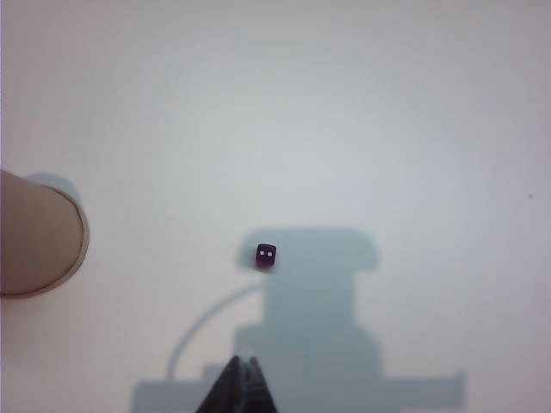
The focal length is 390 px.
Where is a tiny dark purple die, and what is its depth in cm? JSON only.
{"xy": [264, 249], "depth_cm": 24.5}
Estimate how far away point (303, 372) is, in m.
0.237
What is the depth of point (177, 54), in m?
0.297
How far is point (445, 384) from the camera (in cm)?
23.8
